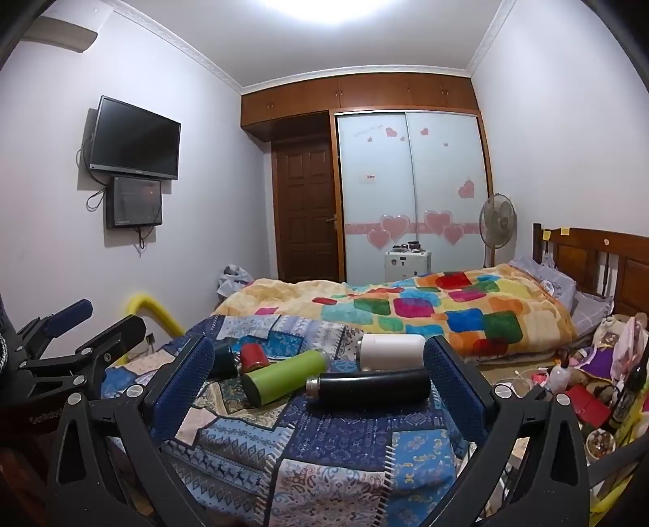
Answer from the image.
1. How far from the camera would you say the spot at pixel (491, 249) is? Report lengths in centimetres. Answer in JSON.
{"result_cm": 184.3}
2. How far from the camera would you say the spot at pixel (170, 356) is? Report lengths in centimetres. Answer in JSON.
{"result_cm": 70.8}
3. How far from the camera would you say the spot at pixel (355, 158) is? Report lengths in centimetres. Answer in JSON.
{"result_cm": 217.7}
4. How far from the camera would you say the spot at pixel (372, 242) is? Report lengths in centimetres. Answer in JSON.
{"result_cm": 228.0}
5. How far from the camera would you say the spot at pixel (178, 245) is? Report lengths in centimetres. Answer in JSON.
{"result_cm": 158.3}
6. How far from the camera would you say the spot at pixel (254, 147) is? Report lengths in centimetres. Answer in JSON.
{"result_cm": 267.4}
